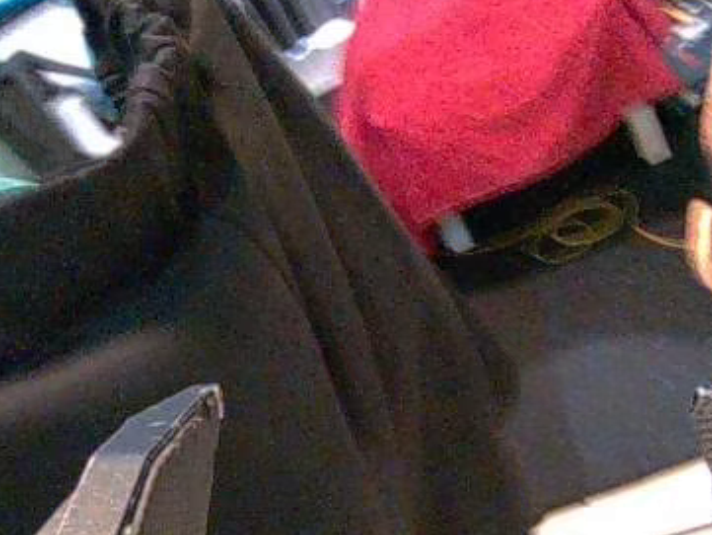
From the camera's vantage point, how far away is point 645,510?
35.09 inches

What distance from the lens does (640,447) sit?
3.109ft

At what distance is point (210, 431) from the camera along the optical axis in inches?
4.16

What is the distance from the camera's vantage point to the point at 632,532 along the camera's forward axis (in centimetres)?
88.2

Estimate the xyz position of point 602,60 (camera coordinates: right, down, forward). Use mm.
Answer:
(360, -302, 1161)

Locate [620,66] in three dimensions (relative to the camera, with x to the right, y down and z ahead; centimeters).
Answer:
(38.8, -29.5, 116.5)

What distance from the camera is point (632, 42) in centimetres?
114.0

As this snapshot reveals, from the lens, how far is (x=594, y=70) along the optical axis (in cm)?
116.8

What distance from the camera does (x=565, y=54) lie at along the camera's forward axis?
1.17 metres

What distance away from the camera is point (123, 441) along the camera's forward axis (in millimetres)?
93

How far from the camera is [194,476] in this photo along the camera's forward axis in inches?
3.85

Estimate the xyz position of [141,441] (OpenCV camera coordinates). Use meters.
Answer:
(-0.025, 0.020, 0.092)
